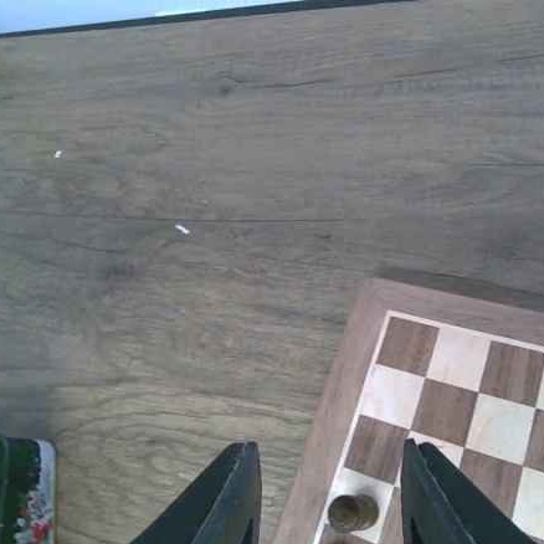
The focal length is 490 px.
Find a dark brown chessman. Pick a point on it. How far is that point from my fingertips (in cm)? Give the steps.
Where the fingertips would meet: at (329, 472), depth ≈ 9.5 cm
Dark brown chessman: at (353, 512), depth ≈ 21.6 cm
Forward = object depth - fingertip depth = 21.6 - 9.5 = 12.1 cm
Right of the fingertips ≈ 1.3 cm
Down from the fingertips ≈ 6.1 cm
Total distance = √(forward² + right² + down²) = √(12.1² + 1.3² + 6.1²) = 13.6 cm
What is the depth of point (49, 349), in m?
0.386
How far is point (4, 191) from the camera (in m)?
0.472
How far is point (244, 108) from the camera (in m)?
0.428
